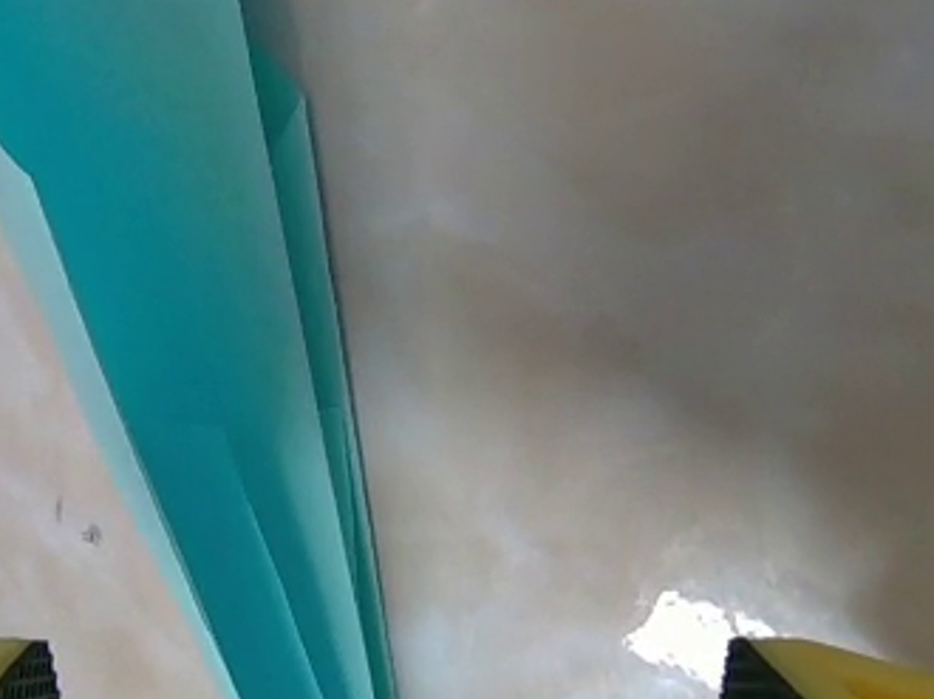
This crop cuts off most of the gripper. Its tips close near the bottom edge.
Is the arm lined up on the paper located at 142,154, give or take 2cm? (Y/N)

N

What is the forward (approach-axis) distance from the jaw tips to the paper located at 142,154? Answer in centimetres.

7.2

